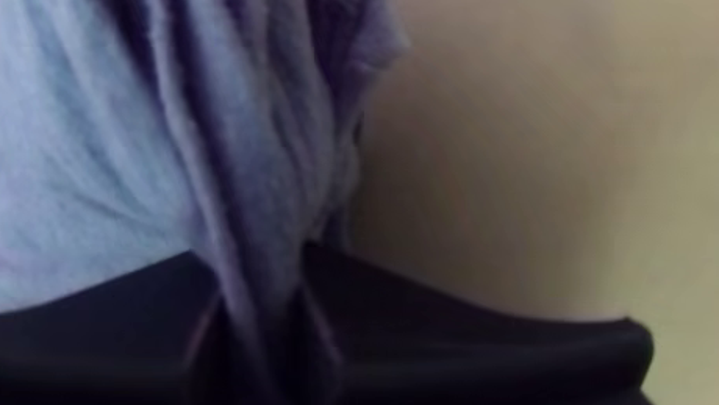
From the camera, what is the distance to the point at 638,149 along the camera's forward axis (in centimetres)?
12.6

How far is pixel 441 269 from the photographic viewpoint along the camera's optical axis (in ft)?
0.486

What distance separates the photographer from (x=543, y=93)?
0.449 ft

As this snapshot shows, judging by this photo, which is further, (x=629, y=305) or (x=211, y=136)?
(x=629, y=305)

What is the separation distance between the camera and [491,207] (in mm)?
143

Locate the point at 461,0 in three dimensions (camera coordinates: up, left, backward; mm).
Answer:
(56, -31, -145)

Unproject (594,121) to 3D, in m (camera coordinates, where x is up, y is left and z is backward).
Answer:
(0.019, -0.062, -0.131)

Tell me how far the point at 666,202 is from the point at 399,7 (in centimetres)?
9.5

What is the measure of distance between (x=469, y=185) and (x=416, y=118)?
2.5 cm

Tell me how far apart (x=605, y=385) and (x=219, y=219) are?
0.054m

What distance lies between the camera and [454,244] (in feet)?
0.481

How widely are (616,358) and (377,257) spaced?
0.111 m

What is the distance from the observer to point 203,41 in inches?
2.79

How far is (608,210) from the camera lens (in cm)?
13.0

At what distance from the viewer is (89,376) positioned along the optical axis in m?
0.038

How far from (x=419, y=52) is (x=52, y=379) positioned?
13.4 cm

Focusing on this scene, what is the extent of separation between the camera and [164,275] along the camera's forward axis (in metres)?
0.071

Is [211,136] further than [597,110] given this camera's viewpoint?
No

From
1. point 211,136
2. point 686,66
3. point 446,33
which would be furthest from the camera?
point 446,33

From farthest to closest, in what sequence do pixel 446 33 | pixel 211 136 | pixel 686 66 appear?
pixel 446 33, pixel 686 66, pixel 211 136

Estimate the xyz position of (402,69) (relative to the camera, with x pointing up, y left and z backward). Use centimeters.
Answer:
(3.8, -1.3, -15.3)

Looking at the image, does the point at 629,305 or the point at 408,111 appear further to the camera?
the point at 408,111

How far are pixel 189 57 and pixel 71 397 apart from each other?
0.050 metres
